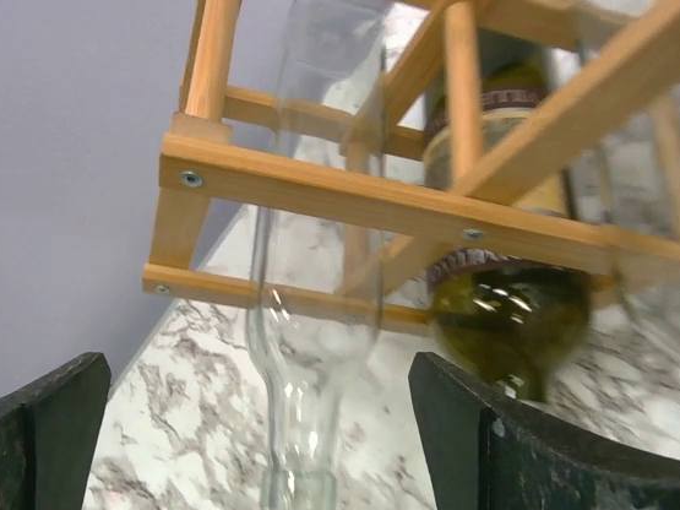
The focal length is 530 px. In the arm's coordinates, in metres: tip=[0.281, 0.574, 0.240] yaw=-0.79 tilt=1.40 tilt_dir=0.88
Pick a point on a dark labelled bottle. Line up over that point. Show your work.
Dark labelled bottle: pixel (509, 312)
Spot straight below the gripper: (452, 483)
Offset right in the picture ≈ 0.058 m
Offset up in the picture ≈ 0.053 m
Picture right, in the arm's axes = (cos(yaw), sin(yaw)) = (cos(-0.79), sin(-0.79)) = (0.704, -0.710)
Picture up, in the arm's axes = (-sin(yaw), cos(yaw)) = (0.710, 0.704)
Move = offset right · picture right + offset up · picture up = 0.058 · (0.704, -0.710) + 0.053 · (0.710, 0.704) = (0.078, -0.004) m
Target = tip + move = (0.281, 0.574) + (0.078, -0.004) = (0.359, 0.570) m
Distance to move = √(0.078² + (-0.004)²) = 0.078 m
Lined up before the move (within 0.02 m)? 0.078 ≥ 0.02, so no
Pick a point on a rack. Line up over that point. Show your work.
Rack: pixel (210, 171)
Spot straight below the gripper: (452, 483)
Offset right in the picture ≈ -0.009 m
Offset up in the picture ≈ 0.063 m
Picture right, in the arm's axes = (cos(yaw), sin(yaw)) = (cos(-0.79), sin(-0.79)) = (0.704, -0.710)
Picture up, in the arm's axes = (-sin(yaw), cos(yaw)) = (0.710, 0.704)
Move = offset right · picture right + offset up · picture up = -0.009 · (0.704, -0.710) + 0.063 · (0.710, 0.704) = (0.038, 0.051) m
Target = tip + move = (0.281, 0.574) + (0.038, 0.051) = (0.319, 0.625) m
Distance to move = √(0.038² + 0.051²) = 0.064 m
Lined up before the move (within 0.02 m)? 0.064 ≥ 0.02, so no
